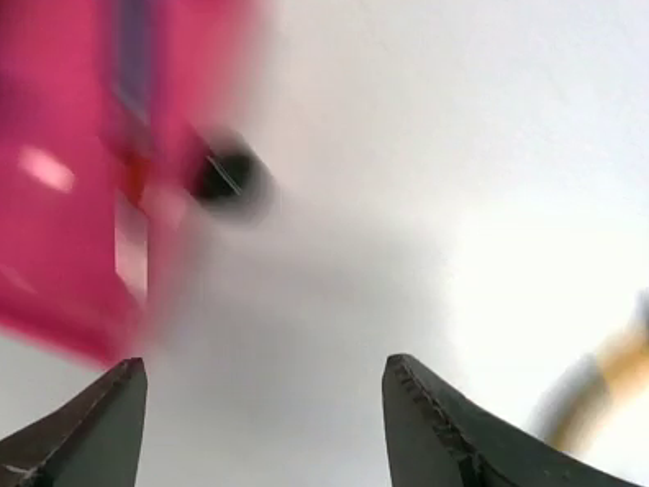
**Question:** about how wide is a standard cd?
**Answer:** about 12 cm

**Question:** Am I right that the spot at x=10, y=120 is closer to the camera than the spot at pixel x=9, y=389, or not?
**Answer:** yes

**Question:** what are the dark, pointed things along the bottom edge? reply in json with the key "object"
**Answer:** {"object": "gripper fingers"}

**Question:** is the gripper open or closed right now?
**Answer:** it's open

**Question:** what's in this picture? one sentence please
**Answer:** a blurry close-up of a pale surface with a shiny pink object and a small black blob at the upper left, a yellow and dark curved thing at the lower right, and dark gripper fingers at the bottom.

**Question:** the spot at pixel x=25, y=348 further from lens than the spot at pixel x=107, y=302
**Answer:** yes

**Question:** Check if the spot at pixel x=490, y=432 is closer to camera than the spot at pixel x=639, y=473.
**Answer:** yes

